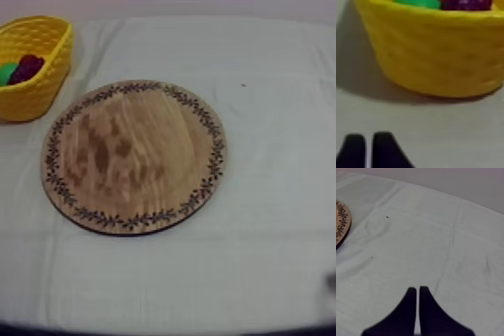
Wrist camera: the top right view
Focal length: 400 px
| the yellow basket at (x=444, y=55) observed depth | 38 centimetres |
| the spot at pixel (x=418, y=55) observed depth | 38 centimetres |
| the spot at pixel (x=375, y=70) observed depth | 45 centimetres |
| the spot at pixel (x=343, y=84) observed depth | 43 centimetres |
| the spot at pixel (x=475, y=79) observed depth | 39 centimetres |
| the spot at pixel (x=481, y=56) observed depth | 37 centimetres |
